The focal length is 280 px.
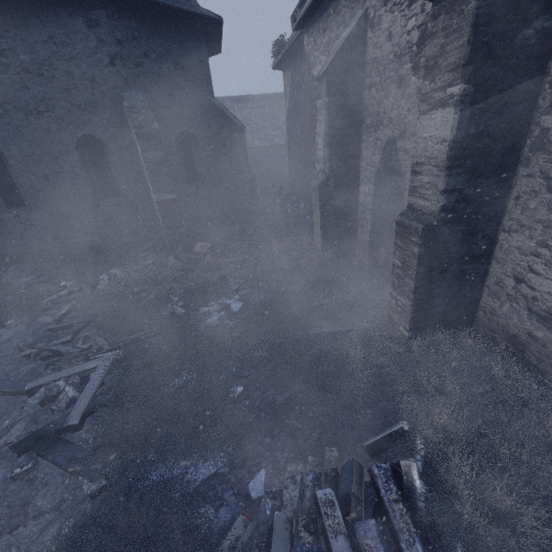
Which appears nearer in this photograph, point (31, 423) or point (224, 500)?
point (224, 500)

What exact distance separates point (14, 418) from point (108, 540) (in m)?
2.94

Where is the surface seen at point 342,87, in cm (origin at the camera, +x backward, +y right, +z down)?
(-658, 159, -449)

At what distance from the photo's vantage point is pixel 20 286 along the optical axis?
8.17 m

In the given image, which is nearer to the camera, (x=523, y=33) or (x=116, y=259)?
(x=523, y=33)

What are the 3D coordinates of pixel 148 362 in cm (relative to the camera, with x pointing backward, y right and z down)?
(-485, -223, 152)

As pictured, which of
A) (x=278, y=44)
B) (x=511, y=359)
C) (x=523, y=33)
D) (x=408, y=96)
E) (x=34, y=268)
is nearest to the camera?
(x=523, y=33)

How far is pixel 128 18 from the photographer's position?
779cm

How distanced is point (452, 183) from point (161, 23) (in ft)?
32.9

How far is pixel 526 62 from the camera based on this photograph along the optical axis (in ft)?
9.87

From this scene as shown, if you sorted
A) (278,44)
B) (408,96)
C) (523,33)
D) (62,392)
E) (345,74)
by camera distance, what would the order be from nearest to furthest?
(523,33)
(62,392)
(408,96)
(345,74)
(278,44)

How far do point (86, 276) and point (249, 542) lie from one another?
27.0 ft

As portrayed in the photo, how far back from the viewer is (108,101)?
8.14 m

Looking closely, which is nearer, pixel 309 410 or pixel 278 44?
pixel 309 410

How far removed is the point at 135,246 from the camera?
1004 centimetres

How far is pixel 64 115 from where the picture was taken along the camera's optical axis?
808 centimetres

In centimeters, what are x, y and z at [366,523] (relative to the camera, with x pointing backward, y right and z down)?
(-237, 77, 212)

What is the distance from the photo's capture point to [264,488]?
3.12 m

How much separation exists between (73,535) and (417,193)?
551cm

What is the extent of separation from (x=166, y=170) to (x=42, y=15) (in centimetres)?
461

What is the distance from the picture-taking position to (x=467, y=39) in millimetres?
2793

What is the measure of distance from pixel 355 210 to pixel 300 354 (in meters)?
5.13

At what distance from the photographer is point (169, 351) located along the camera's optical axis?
5258 mm
